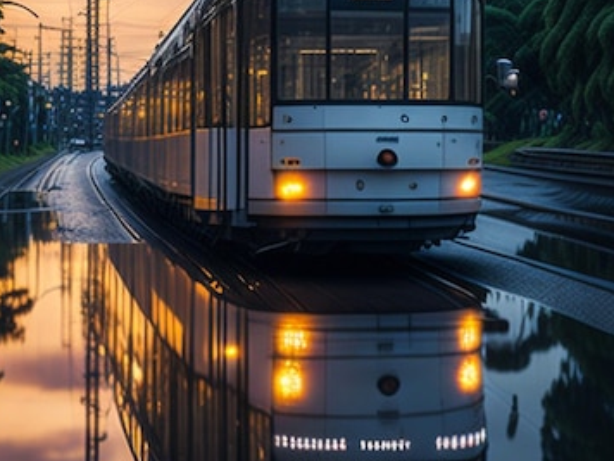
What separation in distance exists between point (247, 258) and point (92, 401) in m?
11.5

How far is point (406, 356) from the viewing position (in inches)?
454

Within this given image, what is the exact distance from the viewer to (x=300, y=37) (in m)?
17.2

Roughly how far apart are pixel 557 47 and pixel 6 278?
38.3 m

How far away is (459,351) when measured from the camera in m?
12.0

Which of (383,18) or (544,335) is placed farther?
(383,18)

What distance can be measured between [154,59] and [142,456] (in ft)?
76.3

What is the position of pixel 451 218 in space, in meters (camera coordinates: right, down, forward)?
(1.79, -0.15, 17.80)

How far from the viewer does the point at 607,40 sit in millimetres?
46755

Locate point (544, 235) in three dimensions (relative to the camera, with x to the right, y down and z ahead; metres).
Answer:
(4.41, 0.10, 26.75)

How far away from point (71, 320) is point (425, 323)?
3.55 m

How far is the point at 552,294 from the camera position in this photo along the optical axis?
1691 centimetres

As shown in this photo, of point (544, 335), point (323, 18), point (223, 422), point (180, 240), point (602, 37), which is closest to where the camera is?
point (223, 422)

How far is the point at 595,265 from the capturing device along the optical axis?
20843mm

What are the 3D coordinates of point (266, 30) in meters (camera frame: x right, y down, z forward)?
(-0.49, -2.44, 17.34)

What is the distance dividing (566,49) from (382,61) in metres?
34.9

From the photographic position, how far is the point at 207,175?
19928 millimetres

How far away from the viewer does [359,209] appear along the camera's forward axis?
56.6 feet

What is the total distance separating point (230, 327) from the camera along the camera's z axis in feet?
43.7

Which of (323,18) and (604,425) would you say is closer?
(604,425)

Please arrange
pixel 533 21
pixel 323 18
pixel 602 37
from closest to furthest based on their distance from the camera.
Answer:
pixel 323 18, pixel 602 37, pixel 533 21

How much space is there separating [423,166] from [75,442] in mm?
9676
